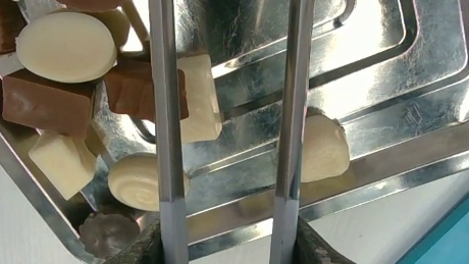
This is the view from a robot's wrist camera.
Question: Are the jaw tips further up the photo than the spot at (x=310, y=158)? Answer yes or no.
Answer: No.

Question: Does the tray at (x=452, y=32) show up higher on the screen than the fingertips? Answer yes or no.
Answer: Yes.

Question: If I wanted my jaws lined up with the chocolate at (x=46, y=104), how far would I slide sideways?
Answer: It's 7.6 cm left.

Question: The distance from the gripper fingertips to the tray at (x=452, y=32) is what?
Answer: It's 12.8 cm.

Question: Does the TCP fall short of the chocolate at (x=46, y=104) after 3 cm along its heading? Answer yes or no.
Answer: yes

